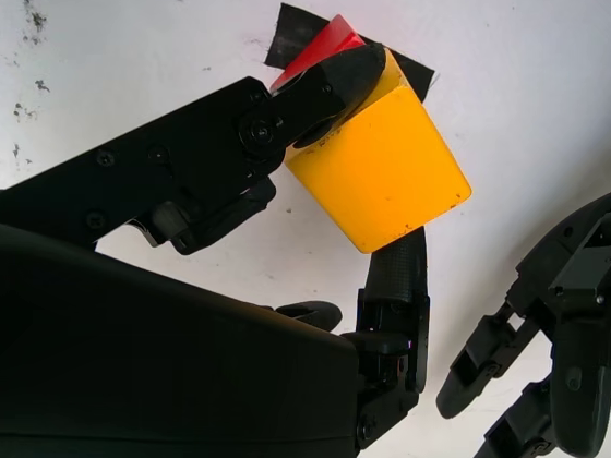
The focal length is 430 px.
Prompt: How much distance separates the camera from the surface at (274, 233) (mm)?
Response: 291 mm.

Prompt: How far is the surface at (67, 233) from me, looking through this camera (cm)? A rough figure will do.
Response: 7 cm.

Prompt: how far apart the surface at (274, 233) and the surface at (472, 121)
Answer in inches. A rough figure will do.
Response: 6 in.

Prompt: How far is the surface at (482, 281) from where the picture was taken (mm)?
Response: 337 mm.

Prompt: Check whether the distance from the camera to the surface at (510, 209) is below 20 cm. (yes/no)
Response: No.

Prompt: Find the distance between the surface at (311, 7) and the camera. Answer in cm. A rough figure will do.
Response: 21 cm.

